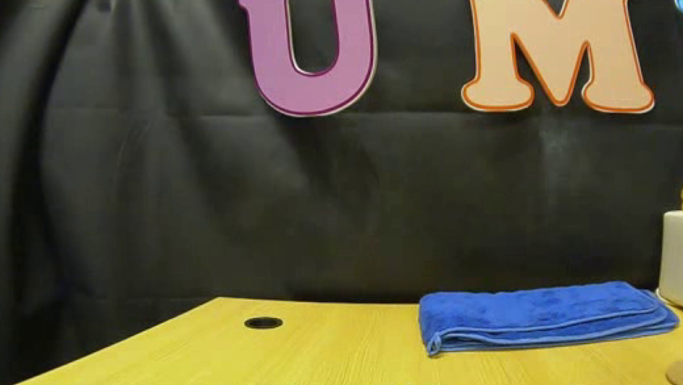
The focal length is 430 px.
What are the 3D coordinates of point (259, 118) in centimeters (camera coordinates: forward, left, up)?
(71.5, 14.4, 14.6)

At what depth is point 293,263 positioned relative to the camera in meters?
0.72

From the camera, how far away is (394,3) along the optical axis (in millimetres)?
663

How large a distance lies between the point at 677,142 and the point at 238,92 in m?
0.78

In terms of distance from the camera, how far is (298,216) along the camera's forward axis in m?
0.71

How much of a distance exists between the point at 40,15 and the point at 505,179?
0.83 m

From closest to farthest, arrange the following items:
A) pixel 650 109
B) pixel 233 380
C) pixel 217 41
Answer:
pixel 233 380
pixel 650 109
pixel 217 41

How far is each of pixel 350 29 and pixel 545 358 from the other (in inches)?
22.30

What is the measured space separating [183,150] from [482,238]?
1.750 ft

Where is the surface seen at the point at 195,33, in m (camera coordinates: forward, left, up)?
(0.701, 0.274, 0.338)

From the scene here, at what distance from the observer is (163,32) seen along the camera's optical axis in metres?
0.69

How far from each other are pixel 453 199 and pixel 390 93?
220mm

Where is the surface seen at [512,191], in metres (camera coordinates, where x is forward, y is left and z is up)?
(0.627, -0.271, 0.004)

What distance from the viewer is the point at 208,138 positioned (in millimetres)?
706

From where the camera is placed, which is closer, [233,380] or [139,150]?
[233,380]

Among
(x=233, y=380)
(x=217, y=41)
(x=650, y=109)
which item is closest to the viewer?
(x=233, y=380)

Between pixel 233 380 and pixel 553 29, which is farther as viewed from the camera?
pixel 553 29

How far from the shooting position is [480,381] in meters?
0.35

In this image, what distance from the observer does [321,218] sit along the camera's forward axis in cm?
70.7

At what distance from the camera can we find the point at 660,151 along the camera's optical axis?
55.8 centimetres

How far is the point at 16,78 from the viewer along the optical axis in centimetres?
47.1

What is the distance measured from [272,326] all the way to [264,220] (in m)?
0.23
